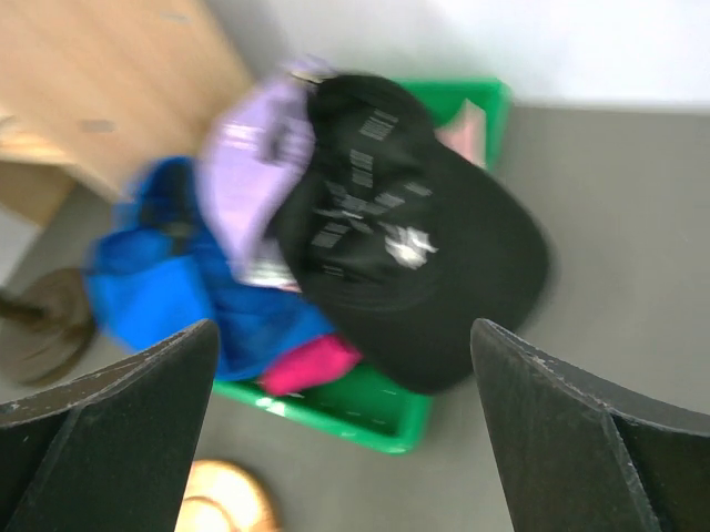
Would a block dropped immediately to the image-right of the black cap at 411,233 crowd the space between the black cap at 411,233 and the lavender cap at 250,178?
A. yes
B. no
B
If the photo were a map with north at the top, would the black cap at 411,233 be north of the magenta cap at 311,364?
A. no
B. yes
B
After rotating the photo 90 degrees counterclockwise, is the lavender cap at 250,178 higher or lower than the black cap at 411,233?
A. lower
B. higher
A
